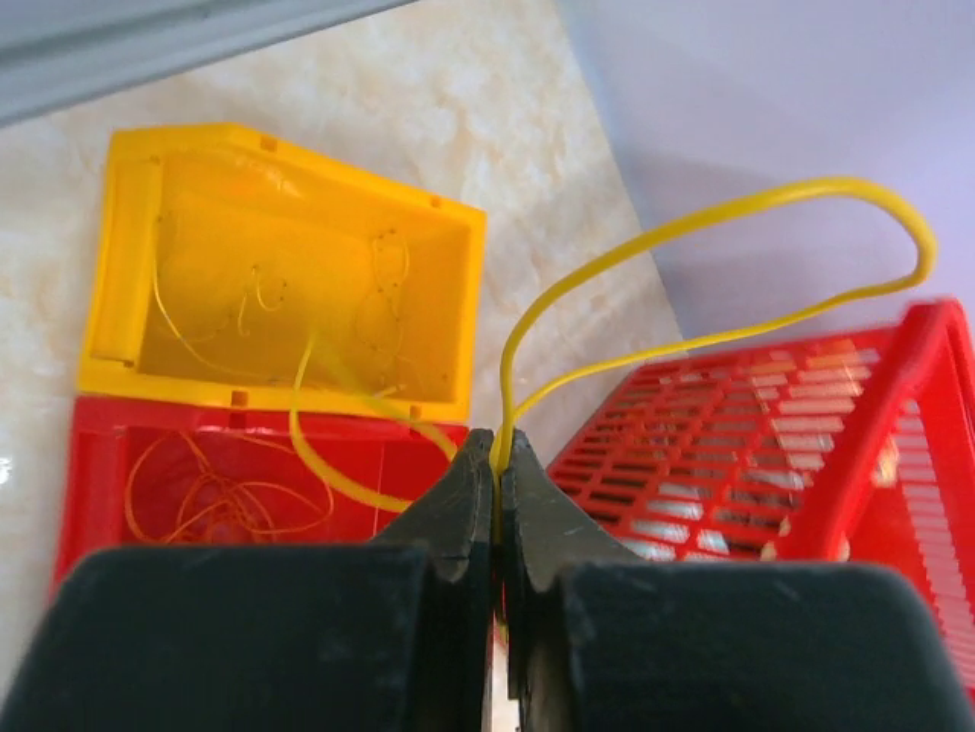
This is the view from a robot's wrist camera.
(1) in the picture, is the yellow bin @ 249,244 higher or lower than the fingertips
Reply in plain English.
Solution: The yellow bin @ 249,244 is higher in the picture.
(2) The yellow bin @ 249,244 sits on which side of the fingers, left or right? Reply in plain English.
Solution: Left, judging by the image.
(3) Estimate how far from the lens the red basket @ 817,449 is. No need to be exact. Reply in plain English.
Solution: I'd say 302 mm.
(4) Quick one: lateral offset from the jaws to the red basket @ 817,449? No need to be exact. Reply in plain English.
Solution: Just about 163 mm right.
